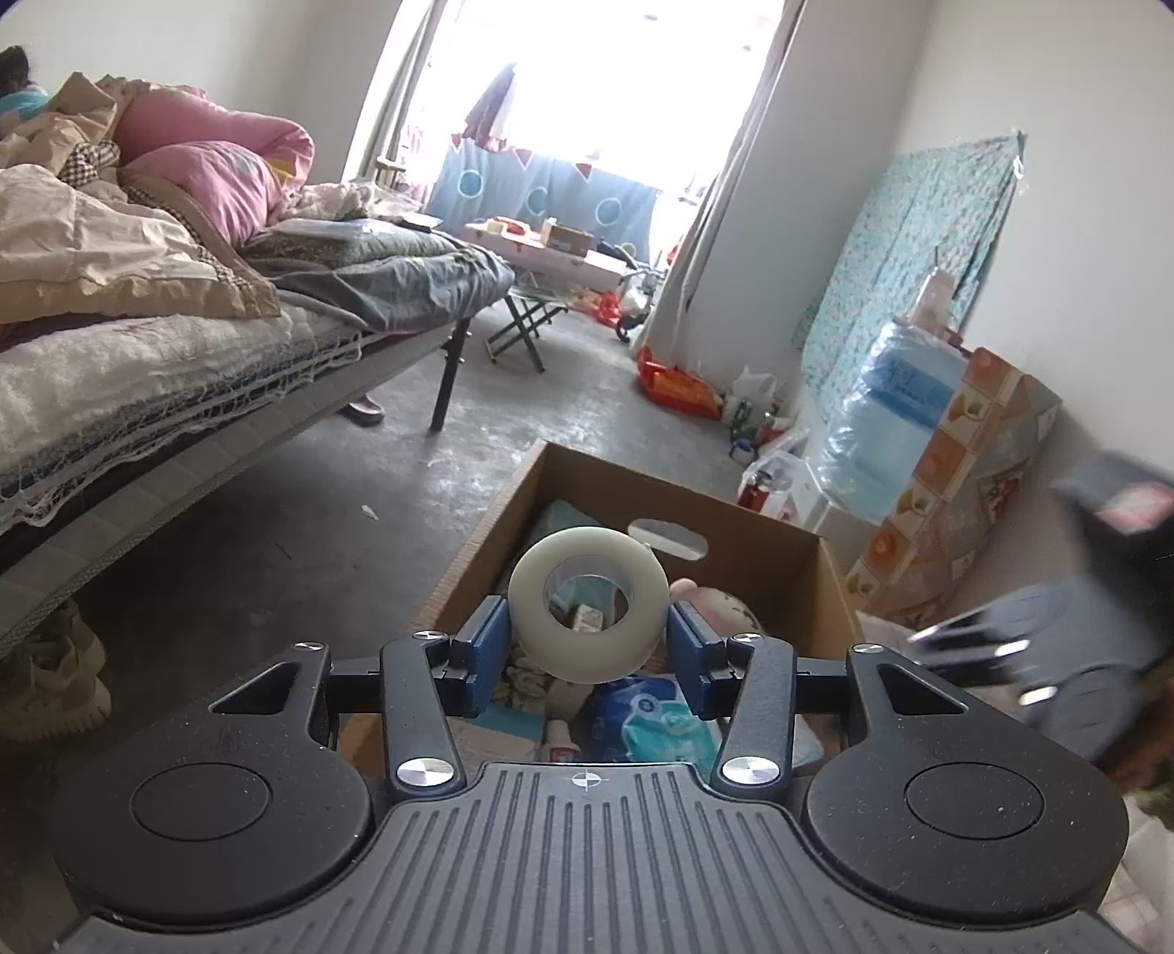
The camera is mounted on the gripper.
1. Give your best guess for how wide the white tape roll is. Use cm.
~4.0 cm
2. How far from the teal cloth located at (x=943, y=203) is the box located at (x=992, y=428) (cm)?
~108.5 cm
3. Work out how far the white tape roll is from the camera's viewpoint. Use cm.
~14.1 cm
